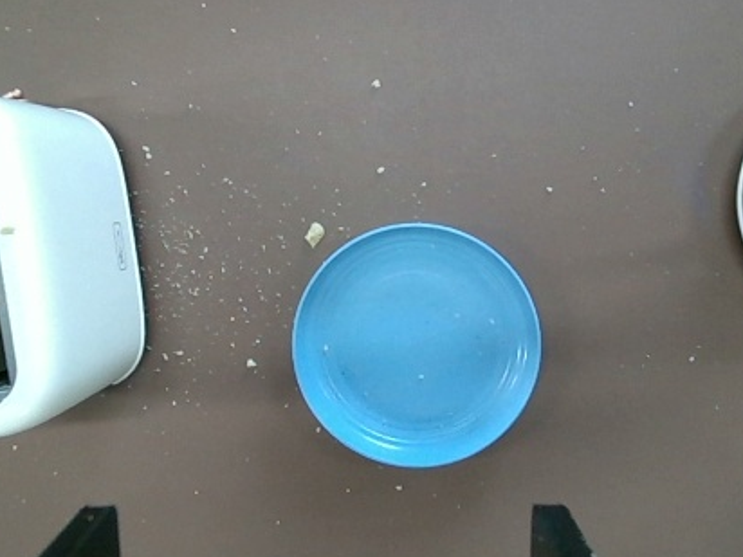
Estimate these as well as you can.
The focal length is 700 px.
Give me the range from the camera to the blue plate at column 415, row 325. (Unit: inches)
That's 22.5 inches.

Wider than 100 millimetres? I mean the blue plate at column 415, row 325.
Yes.

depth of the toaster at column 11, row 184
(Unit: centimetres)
About 42.3 centimetres.

